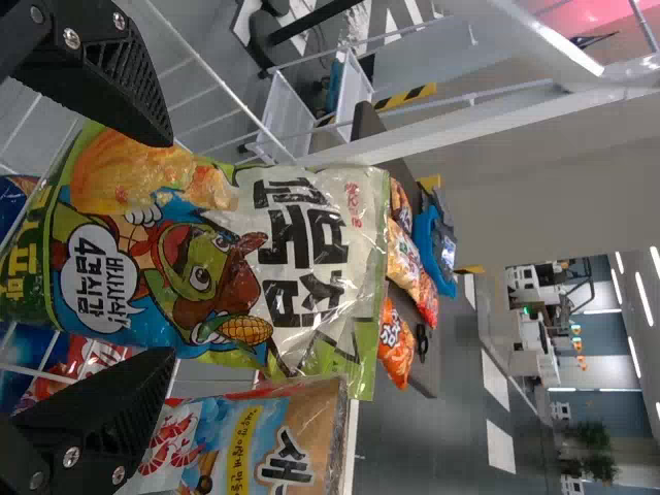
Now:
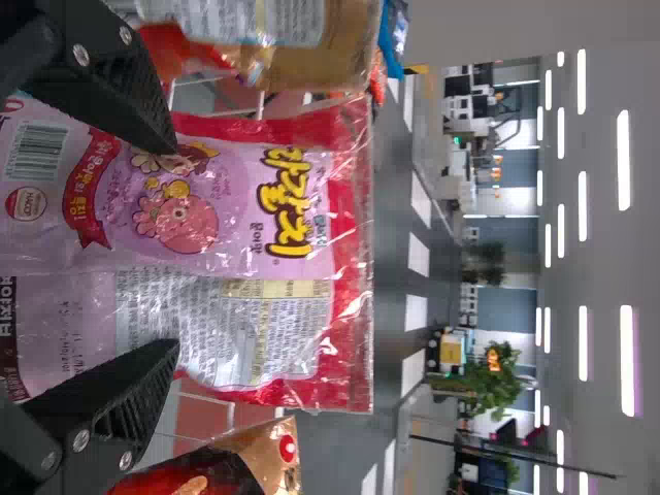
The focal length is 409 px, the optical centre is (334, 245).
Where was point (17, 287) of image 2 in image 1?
out of view
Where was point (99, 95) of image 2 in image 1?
on the gripper
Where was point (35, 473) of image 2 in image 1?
on the gripper
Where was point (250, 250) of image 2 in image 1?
out of view
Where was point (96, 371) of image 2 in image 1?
on the gripper
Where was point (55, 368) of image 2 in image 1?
out of view
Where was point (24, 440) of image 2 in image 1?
on the gripper
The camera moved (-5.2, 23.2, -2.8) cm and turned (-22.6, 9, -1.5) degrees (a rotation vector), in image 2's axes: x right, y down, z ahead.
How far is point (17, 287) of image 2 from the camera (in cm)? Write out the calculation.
Match in image 1: out of view, so can't triangulate
Depth ≈ 15.7 cm
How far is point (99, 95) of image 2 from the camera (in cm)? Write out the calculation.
Match in image 1: it moves with the camera, so can't triangulate
Depth ≈ 11.6 cm
